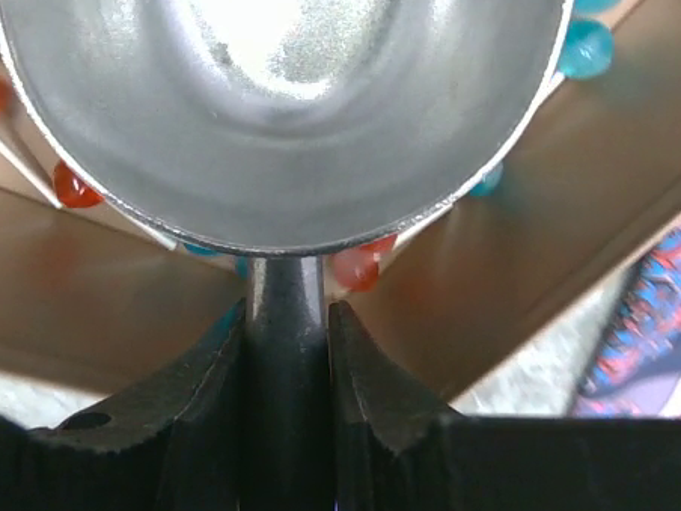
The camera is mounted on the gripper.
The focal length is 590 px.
which one closer to camera, the spot at pixel (124, 263) or the spot at pixel (502, 104)? Format: JSON
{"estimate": "spot at pixel (502, 104)"}

Give the depth of the spot at pixel (315, 326) relative to the camera. Measure in mm. Format: JSON
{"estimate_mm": 122}

Are the camera and the spot at pixel (249, 419) separated by more than 50 mm? Format: JSON
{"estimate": true}

Let me know the depth of the spot at pixel (300, 131). Measure in mm. Format: JSON
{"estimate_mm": 125}

